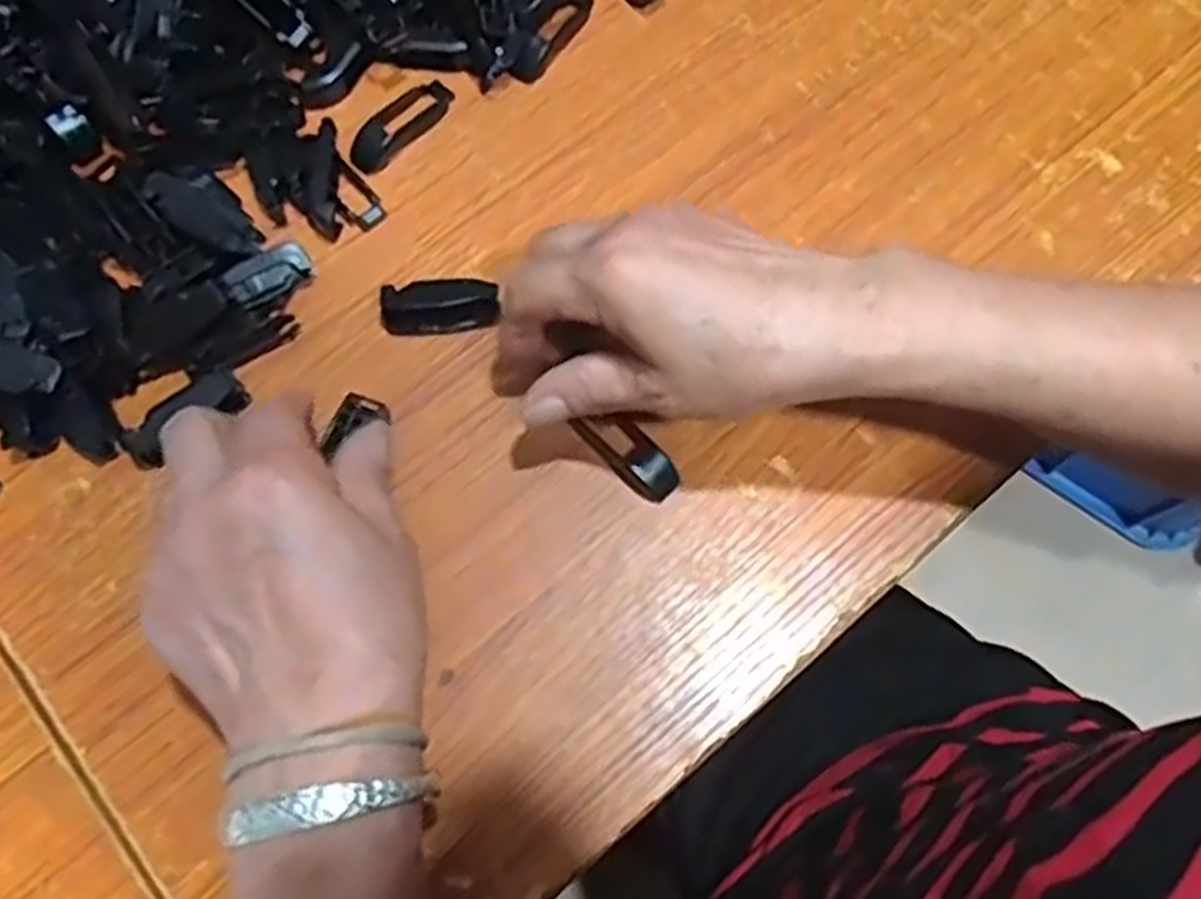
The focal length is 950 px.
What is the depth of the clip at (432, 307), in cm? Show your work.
Endpoints: (380, 311), (500, 302)
Physical size: about 5.1 cm
Size in pixels = sqrt((500 - 380)^2 + (311 - 302)^2) = 120 px
Distance from the camera = focal length * physical size / size in pixels = 950 * 5.1 / 120 = 40.4 cm
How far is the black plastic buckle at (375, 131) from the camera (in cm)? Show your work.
Endpoints: (353, 163), (445, 86)
Physical size: about 5.6 cm
Size in pixels = sqrt((445 - 353)^2 + (163 - 86)^2) = 120 px
Distance from the camera = focal length * physical size / size in pixels = 950 * 5.6 / 120 = 44.3 cm
